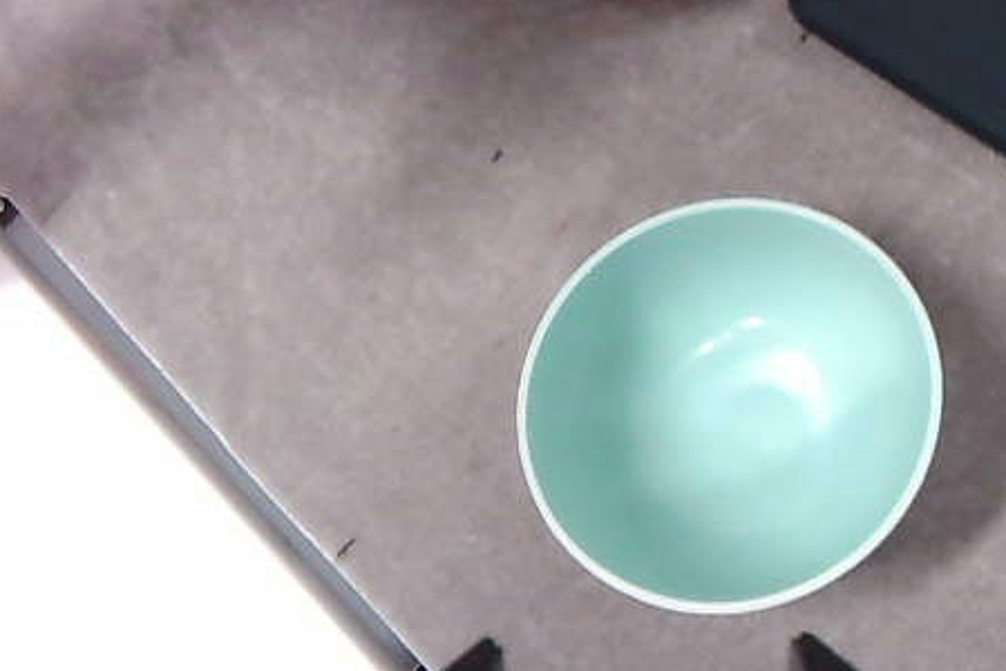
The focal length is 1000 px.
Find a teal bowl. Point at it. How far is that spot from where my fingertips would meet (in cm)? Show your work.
Where the fingertips would meet: pixel (649, 670), depth ≈ 12.3 cm
Teal bowl: pixel (729, 385), depth ≈ 33.4 cm
Forward = object depth - fingertip depth = 33.4 - 12.3 = 21.1 cm
Right of the fingertips ≈ 2.8 cm
Down from the fingertips ≈ -4.4 cm
Straight-line distance = sqrt(forward^2 + right^2 + down^2) = sqrt(21.1^2 + 2.8^2 + (-4.4)^2) = 21.7 cm
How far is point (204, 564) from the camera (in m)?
0.377
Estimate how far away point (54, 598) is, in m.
0.391
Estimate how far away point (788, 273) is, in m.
0.311
